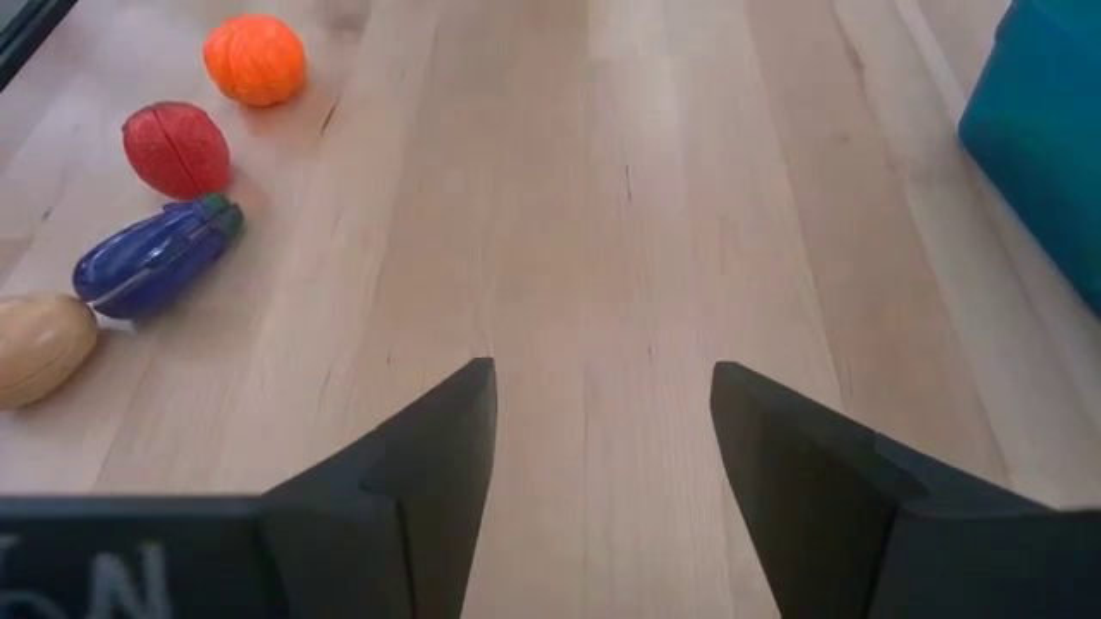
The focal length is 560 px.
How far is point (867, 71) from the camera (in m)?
0.295
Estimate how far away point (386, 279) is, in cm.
25.3
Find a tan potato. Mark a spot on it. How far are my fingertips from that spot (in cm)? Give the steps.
Where the fingertips would meet: at (603, 402), depth ≈ 10.9 cm
Tan potato: at (47, 324), depth ≈ 22.1 cm
Forward = object depth - fingertip depth = 22.1 - 10.9 = 11.2 cm
Right of the fingertips ≈ -21.0 cm
Down from the fingertips ≈ -1.2 cm
Distance = sqrt(forward^2 + right^2 + down^2) = sqrt(11.2^2 + (-21.0)^2 + (-1.2)^2) = 23.8 cm
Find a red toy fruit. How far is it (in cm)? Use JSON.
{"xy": [174, 140], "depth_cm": 26.2}
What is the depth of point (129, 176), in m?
0.305
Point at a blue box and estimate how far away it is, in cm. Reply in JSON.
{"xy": [1029, 126], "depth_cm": 22.1}
